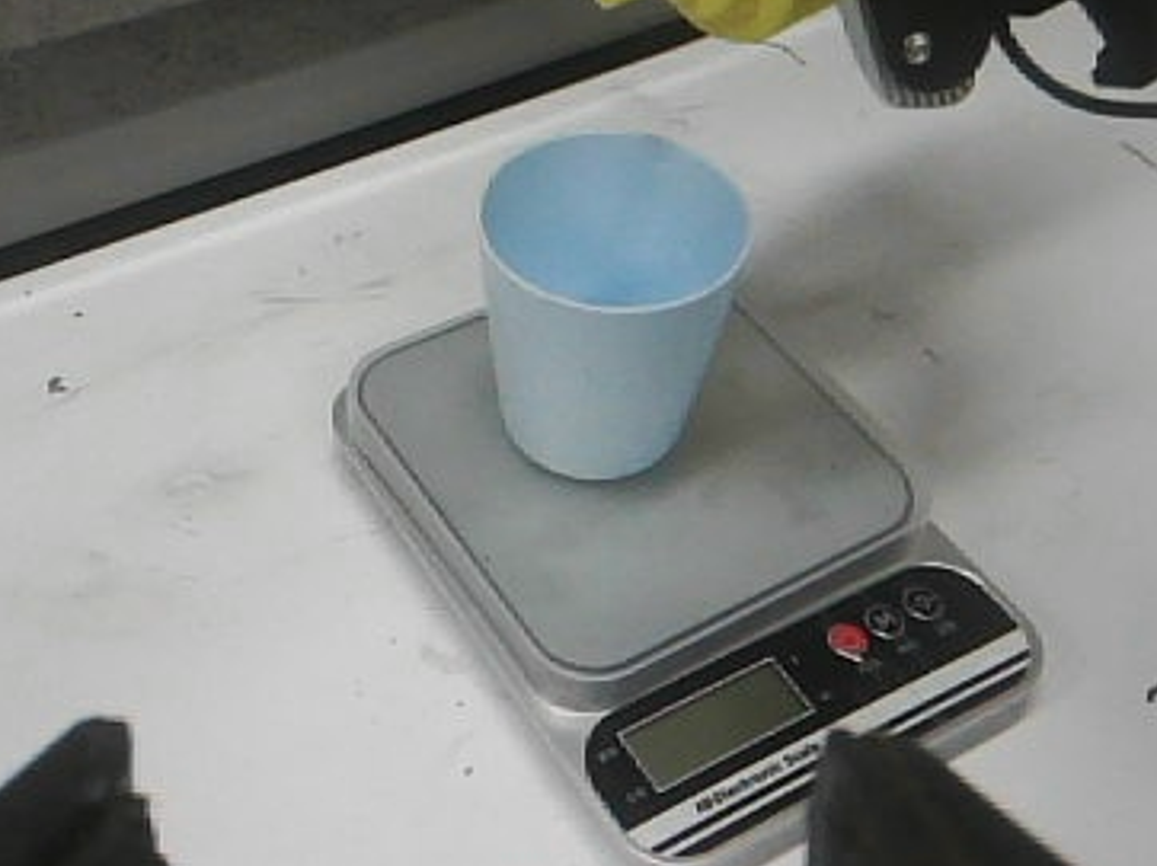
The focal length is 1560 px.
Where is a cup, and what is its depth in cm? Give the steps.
Position in the image: (615, 234)
Opposite edges: (615, 135), (615, 477)
Apparent span = 477 − 135 = 342 px
Real span ≈ 9.9 cm
Depth = focal length × real span ÷ apparent span = 1560 × 9.9 ÷ 342 = 45.2 cm
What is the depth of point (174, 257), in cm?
58.8
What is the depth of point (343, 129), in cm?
62.6
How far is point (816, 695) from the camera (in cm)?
44.2
